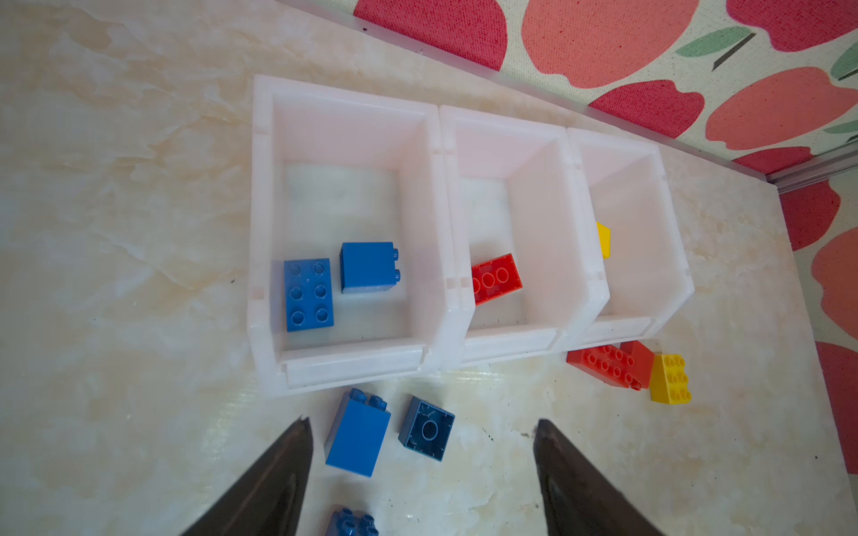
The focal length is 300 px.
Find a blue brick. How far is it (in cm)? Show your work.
Location: (424, 432)
Edge pixels: (404, 420), (448, 436)
Span in the image = √((448 - 404)² + (436 - 420)²) = 47 px
Real span ≈ 3.6 cm
Depth = focal length × real span / span in the image = 300 × 3.6 / 47 = 23.0 cm
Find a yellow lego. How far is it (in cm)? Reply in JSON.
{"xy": [668, 382], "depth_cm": 31.5}
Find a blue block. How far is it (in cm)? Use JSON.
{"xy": [305, 274], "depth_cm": 21.6}
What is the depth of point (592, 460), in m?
0.288
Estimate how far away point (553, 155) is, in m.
0.256
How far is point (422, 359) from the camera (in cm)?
21.4
